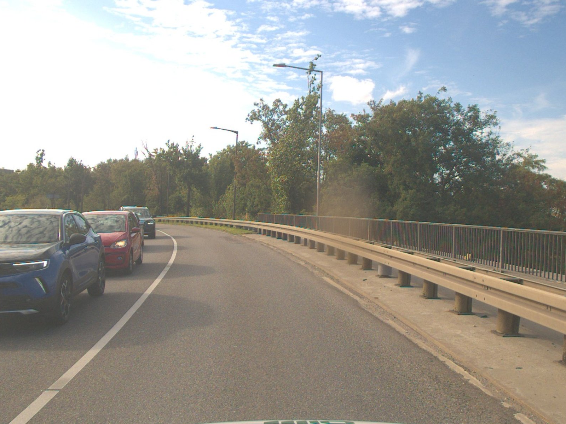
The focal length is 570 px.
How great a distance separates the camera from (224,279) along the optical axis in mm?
12135

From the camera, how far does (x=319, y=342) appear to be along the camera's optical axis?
21.6ft

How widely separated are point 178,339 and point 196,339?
0.70ft

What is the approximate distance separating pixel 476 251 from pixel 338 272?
12.1 ft

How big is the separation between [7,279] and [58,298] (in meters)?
0.66

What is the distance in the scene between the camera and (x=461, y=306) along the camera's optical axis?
7.72 m

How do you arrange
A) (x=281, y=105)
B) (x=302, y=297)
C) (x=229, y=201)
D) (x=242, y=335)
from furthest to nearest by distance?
(x=229, y=201)
(x=281, y=105)
(x=302, y=297)
(x=242, y=335)

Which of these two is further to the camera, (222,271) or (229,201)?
(229,201)

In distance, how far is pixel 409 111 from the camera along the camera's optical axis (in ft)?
105

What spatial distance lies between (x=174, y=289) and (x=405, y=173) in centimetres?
2166

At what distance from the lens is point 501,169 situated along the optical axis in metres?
30.0

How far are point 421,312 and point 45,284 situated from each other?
500cm

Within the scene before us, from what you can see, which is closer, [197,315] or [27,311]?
[27,311]

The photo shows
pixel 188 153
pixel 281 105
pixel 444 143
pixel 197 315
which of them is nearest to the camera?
pixel 197 315

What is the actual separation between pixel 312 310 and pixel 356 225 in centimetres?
1576

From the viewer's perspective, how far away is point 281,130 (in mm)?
46690

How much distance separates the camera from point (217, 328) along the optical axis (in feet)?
23.9

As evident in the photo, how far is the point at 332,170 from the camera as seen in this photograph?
31917mm

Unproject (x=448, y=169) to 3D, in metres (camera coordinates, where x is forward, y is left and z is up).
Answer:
(33.66, -9.71, 2.36)

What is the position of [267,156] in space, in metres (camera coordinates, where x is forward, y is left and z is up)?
(43.50, 1.21, 4.04)

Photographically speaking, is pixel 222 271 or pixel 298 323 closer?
pixel 298 323

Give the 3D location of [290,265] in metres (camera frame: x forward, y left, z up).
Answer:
(14.67, -0.19, -1.32)

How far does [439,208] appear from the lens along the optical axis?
96.5 feet
